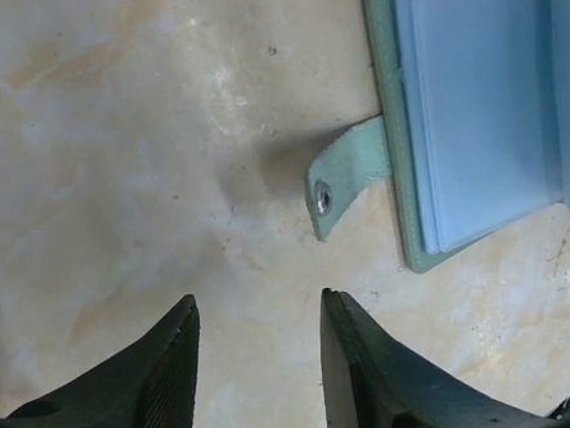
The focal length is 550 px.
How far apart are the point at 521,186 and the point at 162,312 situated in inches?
5.51

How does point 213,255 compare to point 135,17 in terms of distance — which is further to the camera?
point 213,255

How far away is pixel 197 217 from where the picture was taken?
16.5cm

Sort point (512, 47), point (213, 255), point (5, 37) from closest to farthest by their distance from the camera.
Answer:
point (5, 37) < point (213, 255) < point (512, 47)

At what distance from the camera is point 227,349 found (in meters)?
0.18

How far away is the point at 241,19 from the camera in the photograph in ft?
0.51

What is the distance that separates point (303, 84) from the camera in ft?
0.56

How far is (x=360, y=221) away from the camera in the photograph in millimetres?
195

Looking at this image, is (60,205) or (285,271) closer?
(60,205)

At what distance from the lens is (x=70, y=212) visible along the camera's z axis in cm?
14.7

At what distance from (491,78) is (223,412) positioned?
0.15m

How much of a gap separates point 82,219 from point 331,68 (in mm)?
88

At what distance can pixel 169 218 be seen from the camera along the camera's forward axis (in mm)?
161

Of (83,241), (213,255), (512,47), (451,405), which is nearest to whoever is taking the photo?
(451,405)

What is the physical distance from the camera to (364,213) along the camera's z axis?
7.68 inches

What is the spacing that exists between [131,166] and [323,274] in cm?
7.8

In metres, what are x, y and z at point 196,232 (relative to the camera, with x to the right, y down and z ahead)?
(-0.027, 0.006, 0.166)

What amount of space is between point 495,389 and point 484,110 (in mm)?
139

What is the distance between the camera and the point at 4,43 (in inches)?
5.11

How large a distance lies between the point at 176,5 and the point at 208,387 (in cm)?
11.9

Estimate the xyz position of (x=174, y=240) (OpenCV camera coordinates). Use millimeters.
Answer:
(-33, 8, 163)

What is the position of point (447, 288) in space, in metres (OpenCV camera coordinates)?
(0.066, 0.030, 0.225)

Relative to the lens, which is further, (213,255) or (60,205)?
(213,255)
